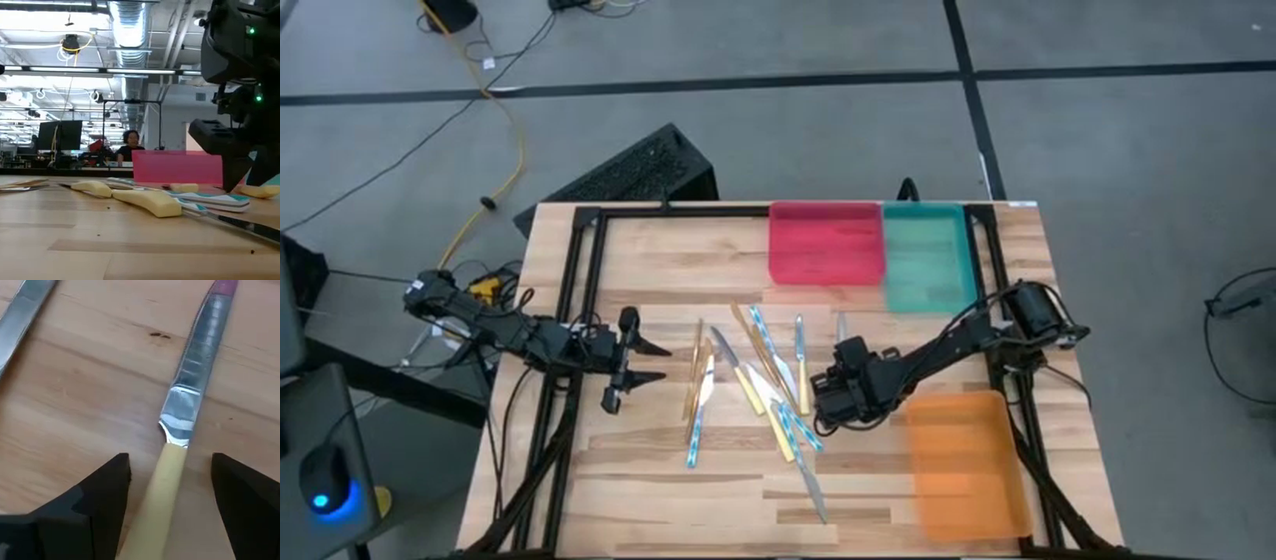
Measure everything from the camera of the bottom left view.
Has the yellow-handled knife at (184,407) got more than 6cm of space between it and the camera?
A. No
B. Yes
B.
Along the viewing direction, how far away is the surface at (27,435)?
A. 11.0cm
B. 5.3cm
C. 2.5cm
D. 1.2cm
A.
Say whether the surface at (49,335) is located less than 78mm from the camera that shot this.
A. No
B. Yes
A.
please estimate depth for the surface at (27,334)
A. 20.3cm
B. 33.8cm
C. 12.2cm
C.
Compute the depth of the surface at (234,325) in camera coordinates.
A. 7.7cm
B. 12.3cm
B.
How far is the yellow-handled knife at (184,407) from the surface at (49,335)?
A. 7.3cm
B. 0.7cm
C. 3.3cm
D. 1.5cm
A.
